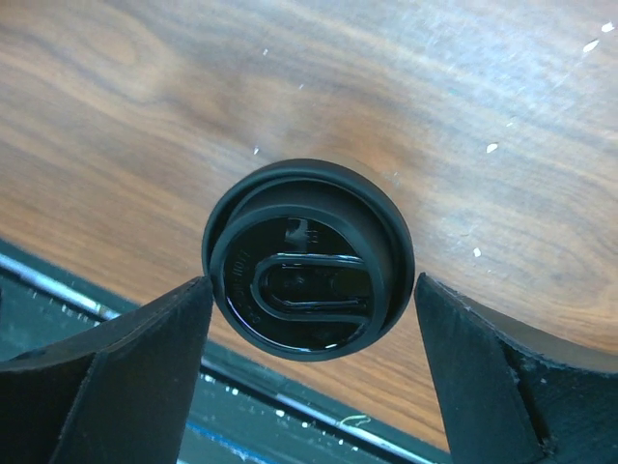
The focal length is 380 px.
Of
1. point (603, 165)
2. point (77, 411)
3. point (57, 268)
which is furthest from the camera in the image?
point (57, 268)

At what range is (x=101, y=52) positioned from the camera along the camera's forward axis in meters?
0.225

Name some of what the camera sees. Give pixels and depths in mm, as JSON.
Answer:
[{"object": "takeout coffee", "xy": [309, 257], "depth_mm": 133}]

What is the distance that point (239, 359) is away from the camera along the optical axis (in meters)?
0.307

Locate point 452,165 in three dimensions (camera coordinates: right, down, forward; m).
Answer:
(0.079, -0.042, 0.220)

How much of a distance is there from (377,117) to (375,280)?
12.0cm

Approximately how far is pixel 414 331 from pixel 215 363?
0.164m

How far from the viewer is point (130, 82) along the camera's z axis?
23.0 centimetres

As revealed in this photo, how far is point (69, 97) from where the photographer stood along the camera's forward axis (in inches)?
9.43

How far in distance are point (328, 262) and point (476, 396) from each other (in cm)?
6.2

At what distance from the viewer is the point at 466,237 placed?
235 millimetres

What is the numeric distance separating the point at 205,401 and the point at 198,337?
0.233 m

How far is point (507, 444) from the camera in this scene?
7.7 cm

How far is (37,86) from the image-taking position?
0.788 feet

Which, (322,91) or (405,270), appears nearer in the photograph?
(405,270)

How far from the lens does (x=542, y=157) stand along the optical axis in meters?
0.210

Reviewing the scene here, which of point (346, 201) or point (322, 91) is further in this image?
point (322, 91)

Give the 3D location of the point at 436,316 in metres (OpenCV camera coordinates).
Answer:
(0.039, 0.025, 0.122)
